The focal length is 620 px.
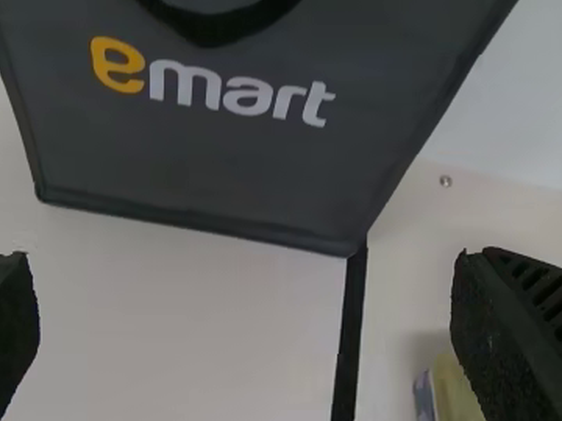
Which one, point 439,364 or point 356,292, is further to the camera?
point 356,292

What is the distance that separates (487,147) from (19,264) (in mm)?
568

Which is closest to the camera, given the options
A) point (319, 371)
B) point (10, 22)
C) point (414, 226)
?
point (10, 22)

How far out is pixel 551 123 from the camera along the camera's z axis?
57.1 cm

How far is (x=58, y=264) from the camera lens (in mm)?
521

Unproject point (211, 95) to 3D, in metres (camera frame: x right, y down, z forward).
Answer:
(-0.044, -0.072, 0.389)

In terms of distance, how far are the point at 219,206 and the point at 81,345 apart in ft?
0.518

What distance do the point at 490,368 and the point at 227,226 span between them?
458mm

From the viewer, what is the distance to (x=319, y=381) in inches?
19.97

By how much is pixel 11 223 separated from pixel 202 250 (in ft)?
0.545

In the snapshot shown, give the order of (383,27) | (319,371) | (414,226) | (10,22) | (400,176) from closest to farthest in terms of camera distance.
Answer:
(383,27) < (10,22) < (400,176) < (319,371) < (414,226)

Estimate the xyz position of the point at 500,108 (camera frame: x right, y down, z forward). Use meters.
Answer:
(0.201, -0.094, 0.563)

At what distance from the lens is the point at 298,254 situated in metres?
0.564

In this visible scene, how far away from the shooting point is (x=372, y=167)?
1.463 ft

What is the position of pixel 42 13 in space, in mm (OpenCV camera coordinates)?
(-138, -114, 359)

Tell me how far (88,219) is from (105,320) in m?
0.098

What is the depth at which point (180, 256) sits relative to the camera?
54.4 cm

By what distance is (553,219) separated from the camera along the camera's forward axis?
63.4cm

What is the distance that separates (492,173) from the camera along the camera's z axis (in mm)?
645

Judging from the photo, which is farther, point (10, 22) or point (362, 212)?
point (362, 212)

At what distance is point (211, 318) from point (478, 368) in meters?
0.432

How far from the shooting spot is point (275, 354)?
1.683ft
